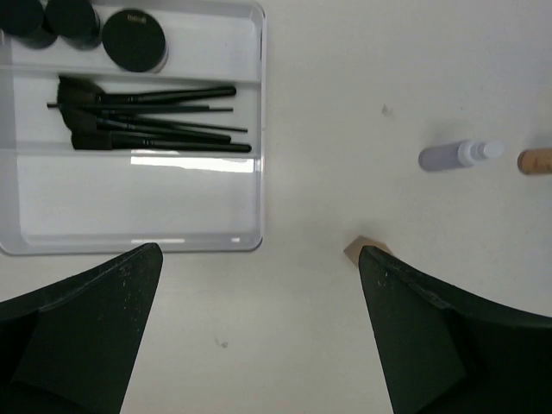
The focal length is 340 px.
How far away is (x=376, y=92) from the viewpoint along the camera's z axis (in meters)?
0.421

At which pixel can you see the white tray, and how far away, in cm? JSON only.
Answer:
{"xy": [128, 198], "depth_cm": 38.0}

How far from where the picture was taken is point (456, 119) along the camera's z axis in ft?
1.448

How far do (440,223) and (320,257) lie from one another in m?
0.171

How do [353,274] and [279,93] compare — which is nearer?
[279,93]

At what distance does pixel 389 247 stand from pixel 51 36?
0.454 meters

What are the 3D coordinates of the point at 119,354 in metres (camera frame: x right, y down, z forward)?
(-0.051, 0.047, 0.111)

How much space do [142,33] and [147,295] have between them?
0.309 meters

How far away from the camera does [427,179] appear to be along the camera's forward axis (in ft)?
1.447

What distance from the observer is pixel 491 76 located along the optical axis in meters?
0.445

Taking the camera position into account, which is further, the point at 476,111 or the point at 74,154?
the point at 476,111

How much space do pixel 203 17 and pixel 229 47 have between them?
0.042 metres

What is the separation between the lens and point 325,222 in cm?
42.3

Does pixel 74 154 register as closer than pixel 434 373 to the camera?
No

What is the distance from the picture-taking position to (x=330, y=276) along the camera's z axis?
0.430m

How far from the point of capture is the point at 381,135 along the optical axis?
1.400ft

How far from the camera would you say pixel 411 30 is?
1.386 ft

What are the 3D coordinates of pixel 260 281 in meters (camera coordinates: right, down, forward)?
(-0.016, 0.085, 0.416)
